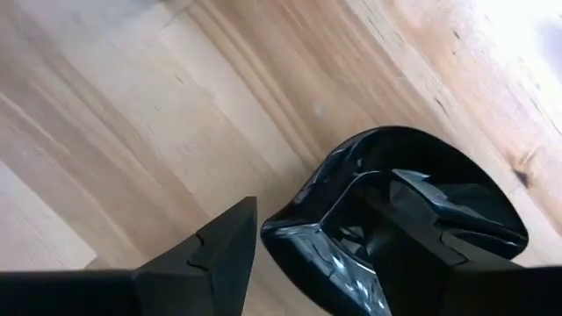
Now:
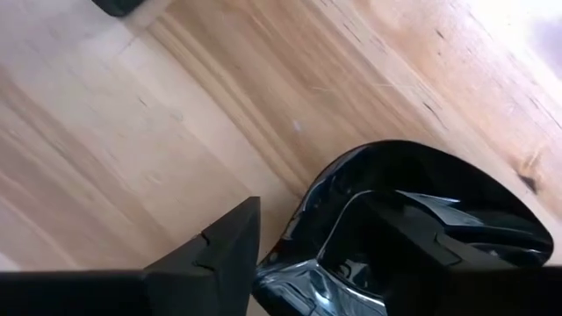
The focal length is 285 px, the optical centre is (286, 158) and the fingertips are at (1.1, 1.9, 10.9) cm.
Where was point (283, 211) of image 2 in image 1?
[296, 180]
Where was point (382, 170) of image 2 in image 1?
[390, 154]
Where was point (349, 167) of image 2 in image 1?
[358, 148]
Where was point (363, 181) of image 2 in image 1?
[373, 162]
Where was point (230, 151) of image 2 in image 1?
[254, 128]
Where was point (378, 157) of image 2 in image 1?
[386, 141]
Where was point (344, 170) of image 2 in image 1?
[353, 151]
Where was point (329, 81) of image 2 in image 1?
[350, 71]
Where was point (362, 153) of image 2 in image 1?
[372, 136]
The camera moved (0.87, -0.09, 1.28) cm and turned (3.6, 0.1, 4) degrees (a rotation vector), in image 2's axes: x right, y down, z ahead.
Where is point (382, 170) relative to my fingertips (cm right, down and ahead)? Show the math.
Same point in image 1: (390, 154)
Lens distortion: small
Corrected for the turn = (390, 154) rotated by (-3.6, -0.1, -4) degrees = (390, 165)
Parallax in x = 390 - 382 = 8 px, too small to triangulate
Depth by eye ~ 11.1 cm
Right of the camera = (x - centre x) * depth / focal length = (382 - 286) * 11.1 / 285 = 3.7 cm
Down from the camera = (y - centre y) * depth / focal length = (170 - 158) * 11.1 / 285 = 0.5 cm
Offset = (right, down, depth) - fingertips = (3.7, 0.5, 11.1) - (1.1, 1.9, 10.9) = (2.6, -1.4, 0.2) cm
Would closing now pinch that exact spot? maybe
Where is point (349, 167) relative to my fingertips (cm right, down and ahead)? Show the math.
Same point in image 1: (358, 148)
Lens distortion: small, but the point shifts too little to triangulate reliably
Depth by eye ~ 11.0 cm
Right of the camera = (x - centre x) * depth / focal length = (349 - 286) * 11.0 / 285 = 2.4 cm
Down from the camera = (y - centre y) * depth / focal length = (167 - 158) * 11.0 / 285 = 0.3 cm
Offset = (right, down, depth) - fingertips = (2.4, 0.3, 11.0) - (1.1, 1.9, 10.9) = (1.3, -1.6, 0.1) cm
Would closing now pinch that exact spot? maybe
